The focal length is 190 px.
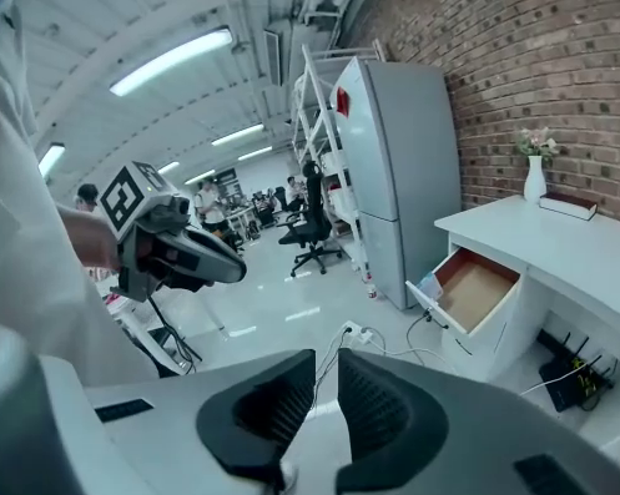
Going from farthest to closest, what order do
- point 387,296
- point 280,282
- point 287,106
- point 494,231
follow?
point 287,106 > point 280,282 > point 387,296 > point 494,231

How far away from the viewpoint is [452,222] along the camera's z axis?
0.63 m

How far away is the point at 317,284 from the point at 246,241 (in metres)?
3.45

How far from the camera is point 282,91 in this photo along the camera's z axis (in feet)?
10.87

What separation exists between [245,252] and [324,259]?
2.17 metres

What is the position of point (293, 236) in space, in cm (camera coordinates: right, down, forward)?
(-18.9, -13.1, 218.9)

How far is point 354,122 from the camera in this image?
39.98 inches

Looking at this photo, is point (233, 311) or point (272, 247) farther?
point (272, 247)

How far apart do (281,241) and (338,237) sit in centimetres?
86.7

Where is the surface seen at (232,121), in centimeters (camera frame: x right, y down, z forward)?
(-188.8, -305.1, 395.7)

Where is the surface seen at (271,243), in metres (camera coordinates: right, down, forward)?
(-0.834, -0.082, 4.039)

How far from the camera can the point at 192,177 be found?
4.94 metres

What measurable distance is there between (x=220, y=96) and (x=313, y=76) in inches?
106.19

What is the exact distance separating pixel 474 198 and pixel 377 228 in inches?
28.24

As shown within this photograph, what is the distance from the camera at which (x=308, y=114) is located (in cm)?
217.7

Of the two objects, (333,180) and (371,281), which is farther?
(333,180)

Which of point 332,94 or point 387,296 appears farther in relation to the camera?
point 387,296

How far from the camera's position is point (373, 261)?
60.37 inches

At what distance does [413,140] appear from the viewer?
2.927ft

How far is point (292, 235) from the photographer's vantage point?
7.211 ft

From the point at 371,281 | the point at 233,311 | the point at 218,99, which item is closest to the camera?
the point at 371,281

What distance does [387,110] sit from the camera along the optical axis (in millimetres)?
823

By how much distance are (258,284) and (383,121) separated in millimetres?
2264
